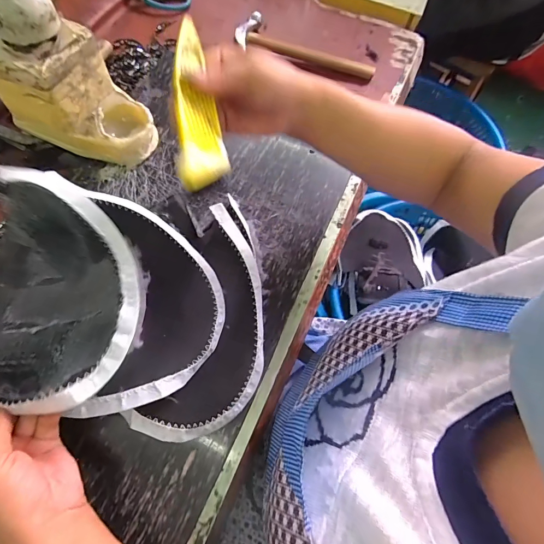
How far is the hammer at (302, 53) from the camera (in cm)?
58.1
